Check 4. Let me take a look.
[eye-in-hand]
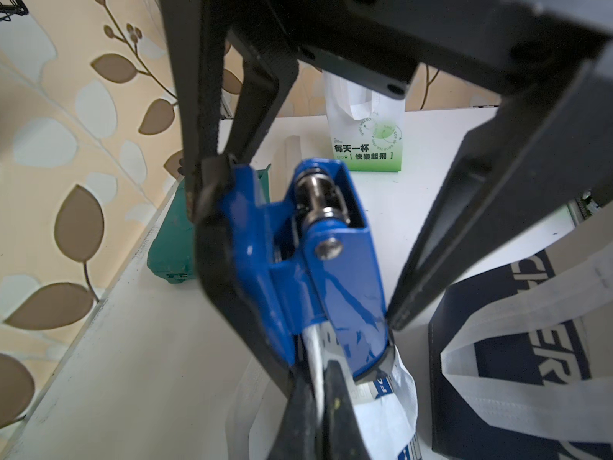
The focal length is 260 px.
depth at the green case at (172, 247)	400 millimeters
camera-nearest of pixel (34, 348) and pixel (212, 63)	pixel (212, 63)
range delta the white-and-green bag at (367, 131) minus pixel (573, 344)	271 millimeters
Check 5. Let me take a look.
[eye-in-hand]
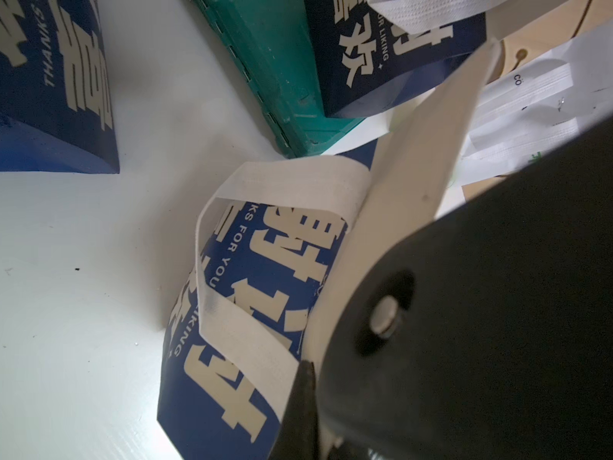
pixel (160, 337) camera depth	270 millimeters
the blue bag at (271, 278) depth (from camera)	168 millimeters
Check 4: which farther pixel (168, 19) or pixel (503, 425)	pixel (503, 425)
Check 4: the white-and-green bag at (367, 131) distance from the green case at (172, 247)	345 millimeters
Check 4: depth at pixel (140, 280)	449 millimeters
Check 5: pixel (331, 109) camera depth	294 millimeters
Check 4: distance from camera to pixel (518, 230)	59 millimeters
